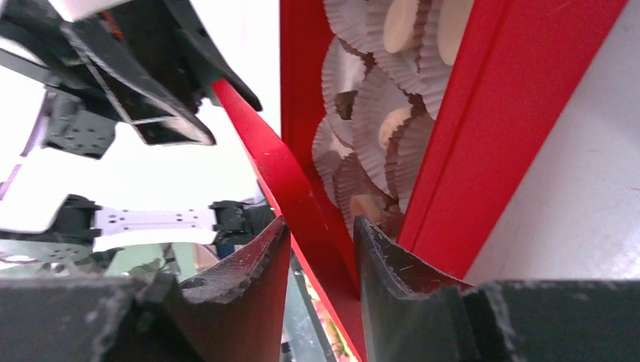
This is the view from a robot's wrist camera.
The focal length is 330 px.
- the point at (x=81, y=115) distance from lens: 32.0 cm
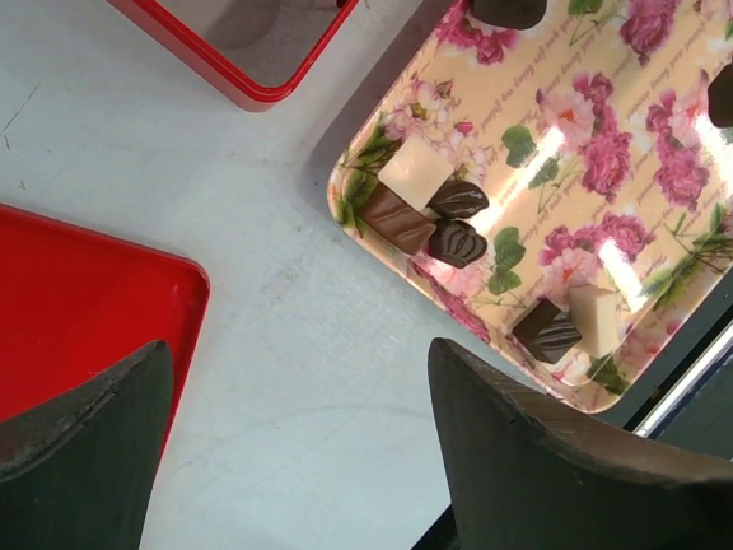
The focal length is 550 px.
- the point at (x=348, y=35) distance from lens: 25.9 cm
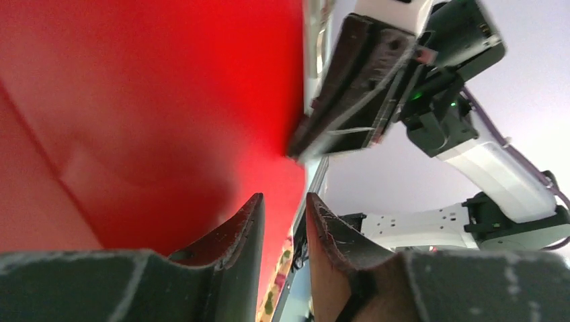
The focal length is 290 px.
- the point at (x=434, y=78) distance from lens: 30.3 cm
